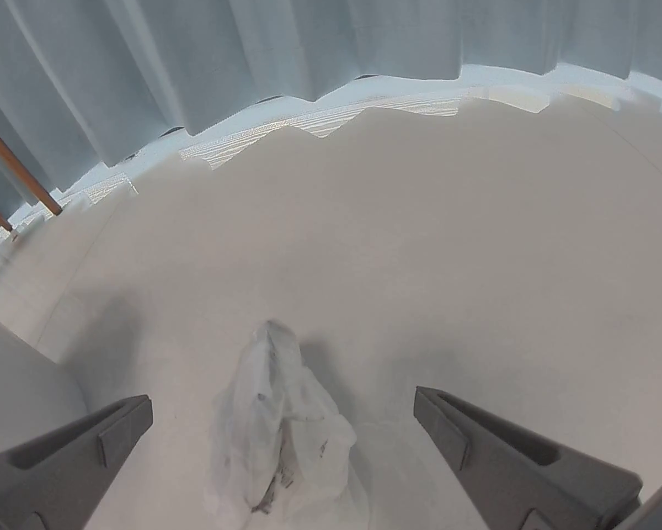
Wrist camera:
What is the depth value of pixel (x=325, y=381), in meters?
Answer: 0.177m from the camera.
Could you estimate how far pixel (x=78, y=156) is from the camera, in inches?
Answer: Estimated at 17.9in.
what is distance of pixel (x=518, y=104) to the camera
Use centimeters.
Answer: Looks like 37.6cm.
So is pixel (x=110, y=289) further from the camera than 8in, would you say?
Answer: Yes.
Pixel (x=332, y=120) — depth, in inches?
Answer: It's 17.2in away.
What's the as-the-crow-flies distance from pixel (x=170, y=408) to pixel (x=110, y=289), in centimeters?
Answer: The distance is about 18.6cm.
